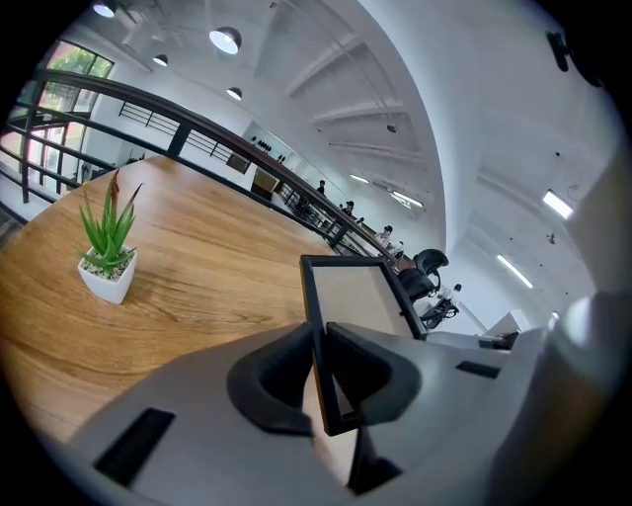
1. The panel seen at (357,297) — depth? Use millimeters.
Depth: 135 millimeters.
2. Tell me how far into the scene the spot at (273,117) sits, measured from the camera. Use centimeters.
386.7 centimeters from the camera.
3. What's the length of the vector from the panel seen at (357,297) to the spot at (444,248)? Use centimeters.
Roughly 453.2 centimeters.
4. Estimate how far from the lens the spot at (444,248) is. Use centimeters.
About 320.9 centimeters from the camera.
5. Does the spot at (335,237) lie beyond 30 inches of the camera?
Yep
